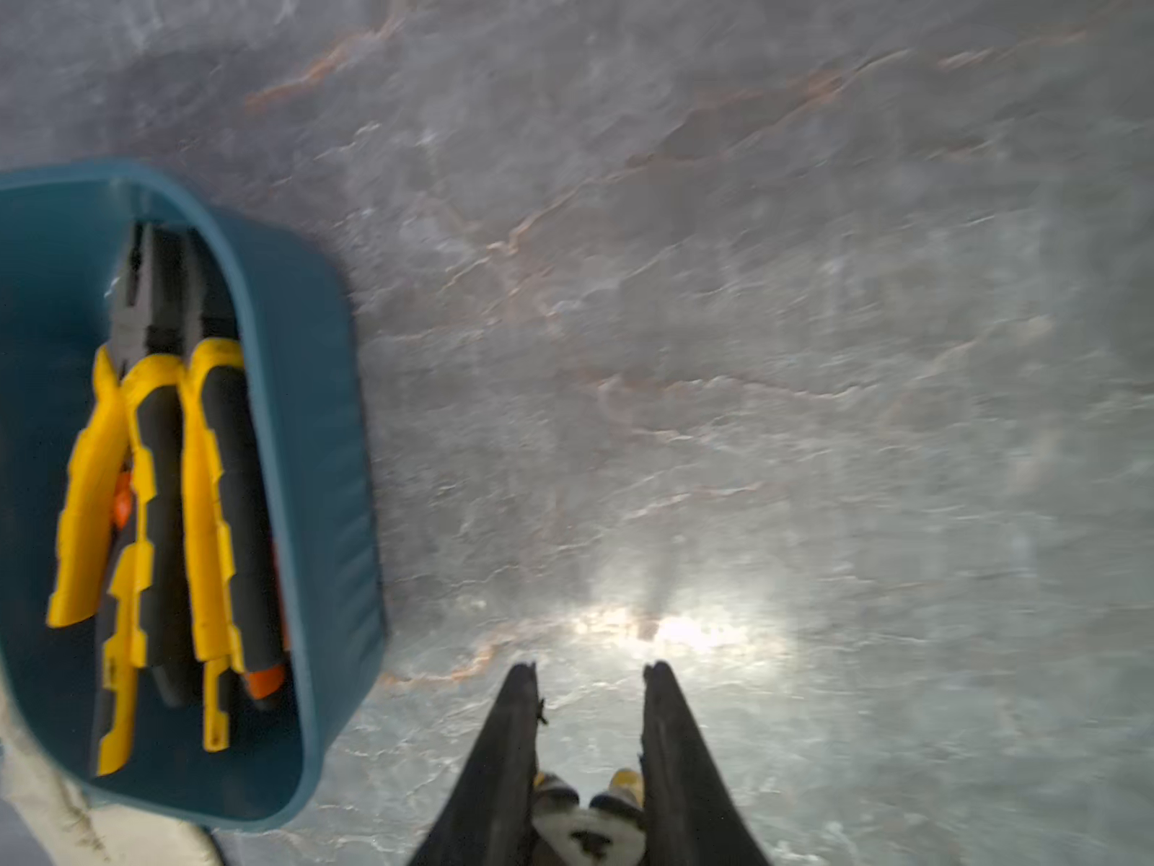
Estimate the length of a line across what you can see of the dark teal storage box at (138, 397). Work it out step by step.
Real size: about 24.9 cm
Opposite edges: (108, 161), (193, 820)
Size in the image = sqrt((193 - 108)^2 + (820 - 161)^2) = 664 px
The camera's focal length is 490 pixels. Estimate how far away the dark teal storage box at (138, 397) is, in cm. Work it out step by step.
Depth = focal length * real size / size in the image = 490 * 24.9 / 664 = 18.4 cm
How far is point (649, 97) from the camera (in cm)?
18.1
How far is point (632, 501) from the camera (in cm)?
21.0
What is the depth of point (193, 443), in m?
0.21
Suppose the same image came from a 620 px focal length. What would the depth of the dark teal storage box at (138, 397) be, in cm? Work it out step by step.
Depth = focal length * real size / size in the image = 620 * 24.9 / 664 = 23.2 cm
